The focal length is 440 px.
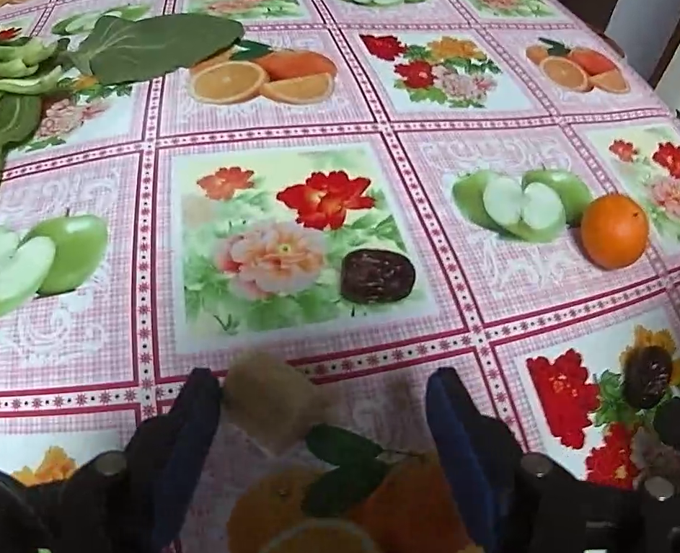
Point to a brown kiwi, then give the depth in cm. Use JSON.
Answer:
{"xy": [271, 404], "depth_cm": 12.2}

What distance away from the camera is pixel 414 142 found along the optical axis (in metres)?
0.221

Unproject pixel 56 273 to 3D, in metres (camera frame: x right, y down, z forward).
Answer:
(-0.115, 0.000, 0.153)

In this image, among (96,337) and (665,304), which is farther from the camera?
(665,304)

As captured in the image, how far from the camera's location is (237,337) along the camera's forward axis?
0.151 meters

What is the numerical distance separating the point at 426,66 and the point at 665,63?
1.079m

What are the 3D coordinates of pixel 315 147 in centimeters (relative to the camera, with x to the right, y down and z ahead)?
(-1.2, -6.3, 20.9)

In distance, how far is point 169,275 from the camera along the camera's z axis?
160mm

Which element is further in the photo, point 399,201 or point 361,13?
point 361,13

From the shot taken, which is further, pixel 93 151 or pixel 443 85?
pixel 443 85

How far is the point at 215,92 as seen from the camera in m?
0.224

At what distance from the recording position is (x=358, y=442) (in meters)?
0.137

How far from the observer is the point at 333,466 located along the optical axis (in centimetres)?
13.2

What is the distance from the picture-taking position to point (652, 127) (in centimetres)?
25.0

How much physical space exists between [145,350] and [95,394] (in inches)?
0.96

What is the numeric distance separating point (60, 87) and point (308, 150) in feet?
0.565

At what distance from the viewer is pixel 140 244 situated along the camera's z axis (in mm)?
165

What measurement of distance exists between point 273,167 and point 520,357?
135 mm
